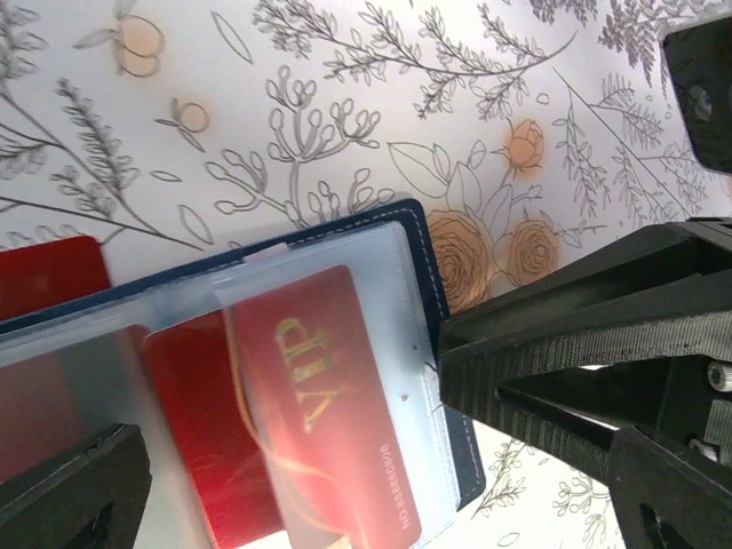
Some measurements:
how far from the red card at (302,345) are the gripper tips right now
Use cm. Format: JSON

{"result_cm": 3.8}

